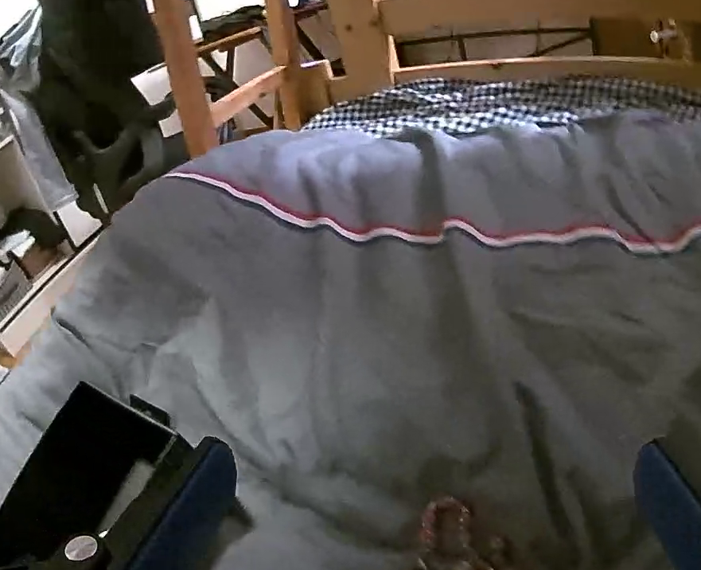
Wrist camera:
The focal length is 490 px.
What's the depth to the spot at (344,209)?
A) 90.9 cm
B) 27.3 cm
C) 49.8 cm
C

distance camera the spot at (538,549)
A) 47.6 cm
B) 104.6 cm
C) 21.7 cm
C

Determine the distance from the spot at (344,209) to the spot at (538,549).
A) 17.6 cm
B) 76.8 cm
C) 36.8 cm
C

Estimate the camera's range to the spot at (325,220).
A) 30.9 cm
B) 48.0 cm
B

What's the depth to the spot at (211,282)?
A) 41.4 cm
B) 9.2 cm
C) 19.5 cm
A

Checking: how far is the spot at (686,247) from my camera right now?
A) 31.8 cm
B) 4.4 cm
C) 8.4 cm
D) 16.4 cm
A

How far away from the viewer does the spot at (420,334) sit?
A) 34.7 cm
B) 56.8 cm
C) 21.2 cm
A

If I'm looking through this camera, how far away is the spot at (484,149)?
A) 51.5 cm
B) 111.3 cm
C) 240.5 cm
A

